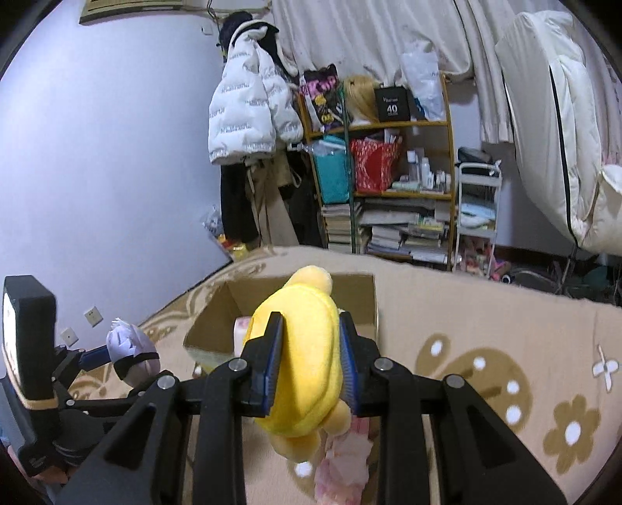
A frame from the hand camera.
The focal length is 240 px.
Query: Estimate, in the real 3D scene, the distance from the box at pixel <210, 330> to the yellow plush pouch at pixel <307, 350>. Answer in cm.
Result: 28.5
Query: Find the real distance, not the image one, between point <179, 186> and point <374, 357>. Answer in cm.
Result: 139.8
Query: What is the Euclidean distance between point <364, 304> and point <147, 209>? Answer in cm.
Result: 122.2
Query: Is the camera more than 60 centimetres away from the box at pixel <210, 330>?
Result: No
